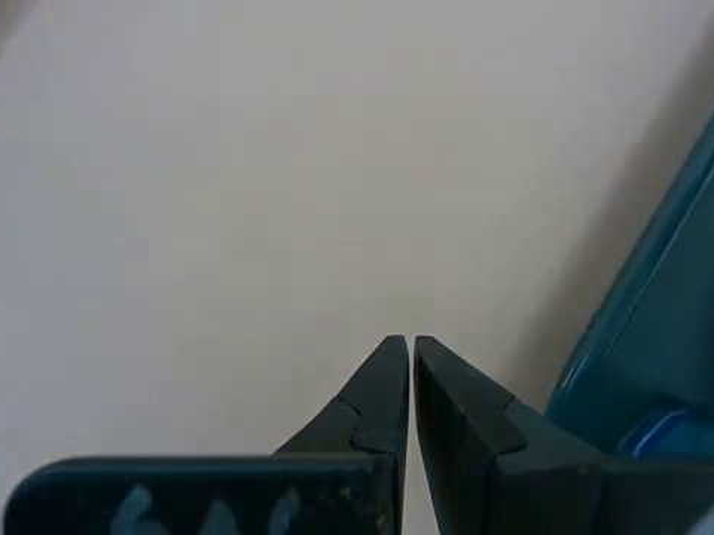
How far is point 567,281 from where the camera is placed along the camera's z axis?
18.3 cm

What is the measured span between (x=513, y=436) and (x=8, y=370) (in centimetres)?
15.3

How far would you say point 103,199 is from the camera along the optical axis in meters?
0.153

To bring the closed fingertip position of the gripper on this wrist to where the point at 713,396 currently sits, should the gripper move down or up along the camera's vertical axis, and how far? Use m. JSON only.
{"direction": "down", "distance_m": 0.026}

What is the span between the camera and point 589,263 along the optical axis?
18.5 cm

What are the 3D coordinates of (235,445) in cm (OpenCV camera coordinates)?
(-4.0, 5.9, 16.0)

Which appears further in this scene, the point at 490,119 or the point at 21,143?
the point at 490,119

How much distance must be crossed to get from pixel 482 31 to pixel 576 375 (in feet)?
0.423

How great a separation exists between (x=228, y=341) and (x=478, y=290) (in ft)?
0.294

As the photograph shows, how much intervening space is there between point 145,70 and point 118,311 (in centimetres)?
7.7

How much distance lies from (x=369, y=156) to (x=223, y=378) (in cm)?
9.0

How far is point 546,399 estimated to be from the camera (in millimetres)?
181

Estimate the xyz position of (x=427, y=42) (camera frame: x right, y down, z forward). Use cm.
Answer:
(2.5, -8.1, 17.3)

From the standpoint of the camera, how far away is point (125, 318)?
0.154m

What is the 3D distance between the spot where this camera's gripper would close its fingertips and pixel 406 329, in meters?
0.062

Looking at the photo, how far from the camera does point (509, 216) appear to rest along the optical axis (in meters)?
0.179

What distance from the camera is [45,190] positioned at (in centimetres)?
15.0

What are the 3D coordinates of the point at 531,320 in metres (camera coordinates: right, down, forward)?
(0.066, 0.020, 0.180)

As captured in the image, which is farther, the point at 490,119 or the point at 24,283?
the point at 490,119

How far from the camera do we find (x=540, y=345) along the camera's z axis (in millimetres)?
181

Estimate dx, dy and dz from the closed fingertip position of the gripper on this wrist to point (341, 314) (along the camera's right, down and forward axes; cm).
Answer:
(-1.8, -0.4, 5.8)

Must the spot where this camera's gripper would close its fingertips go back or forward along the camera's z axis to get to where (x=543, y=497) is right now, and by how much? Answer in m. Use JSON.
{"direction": "back", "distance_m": 0.065}

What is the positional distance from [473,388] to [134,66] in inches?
5.70

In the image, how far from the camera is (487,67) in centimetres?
17.7
